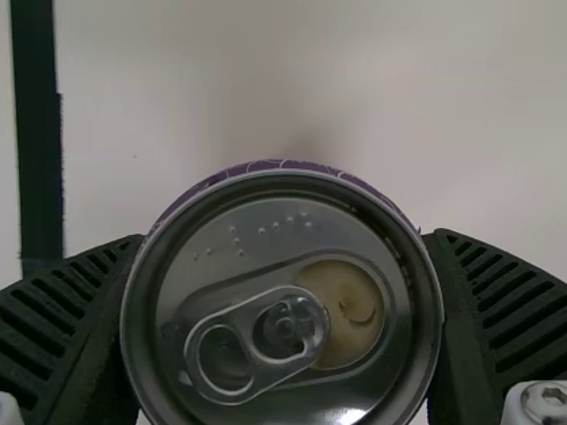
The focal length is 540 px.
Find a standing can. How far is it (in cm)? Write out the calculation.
Location: (273, 422)
Opposite edges: (135, 264), (428, 382)
Apparent span = √((428 - 135)² + (382 - 264)²) = 316 px
Actual span ≈ 5.4 cm
Depth = focal length · actual span / apparent span = 540 · 5.4 / 316 = 9.2 cm
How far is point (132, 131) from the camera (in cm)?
23.3
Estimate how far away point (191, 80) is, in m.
0.233
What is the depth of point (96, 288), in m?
0.098
